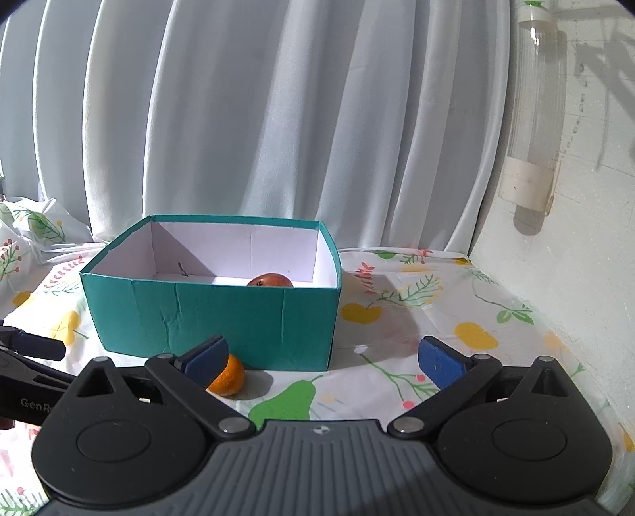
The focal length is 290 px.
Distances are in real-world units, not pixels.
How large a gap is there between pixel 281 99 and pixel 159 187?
10.97 inches

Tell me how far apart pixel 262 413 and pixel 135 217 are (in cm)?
47.8

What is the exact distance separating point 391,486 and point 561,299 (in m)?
0.548

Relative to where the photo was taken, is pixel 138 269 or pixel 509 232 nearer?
pixel 138 269

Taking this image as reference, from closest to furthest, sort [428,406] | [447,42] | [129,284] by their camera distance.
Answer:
[428,406] < [129,284] < [447,42]

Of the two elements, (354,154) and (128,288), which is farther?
(354,154)

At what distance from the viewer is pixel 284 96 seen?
462 millimetres

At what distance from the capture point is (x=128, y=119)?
41.5cm

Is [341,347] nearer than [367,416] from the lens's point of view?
No

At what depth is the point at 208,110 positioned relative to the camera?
1.468 ft

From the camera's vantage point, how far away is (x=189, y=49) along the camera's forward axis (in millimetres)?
372

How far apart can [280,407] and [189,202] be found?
428 millimetres

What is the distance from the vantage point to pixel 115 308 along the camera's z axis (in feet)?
0.849

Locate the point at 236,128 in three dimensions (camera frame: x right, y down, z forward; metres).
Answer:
(-0.153, -0.253, 0.481)

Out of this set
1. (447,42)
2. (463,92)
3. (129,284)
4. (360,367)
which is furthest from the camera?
(463,92)

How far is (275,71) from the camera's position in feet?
1.447

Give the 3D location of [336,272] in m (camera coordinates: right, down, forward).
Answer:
(0.017, 0.005, 0.324)

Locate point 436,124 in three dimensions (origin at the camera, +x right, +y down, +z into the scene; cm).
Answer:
(22.6, -28.1, 50.1)

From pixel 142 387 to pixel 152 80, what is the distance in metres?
0.557

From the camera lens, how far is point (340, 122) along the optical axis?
49.7 centimetres

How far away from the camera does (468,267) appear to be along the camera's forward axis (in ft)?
2.061

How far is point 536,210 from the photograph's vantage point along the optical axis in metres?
0.454

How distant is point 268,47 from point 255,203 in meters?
0.305
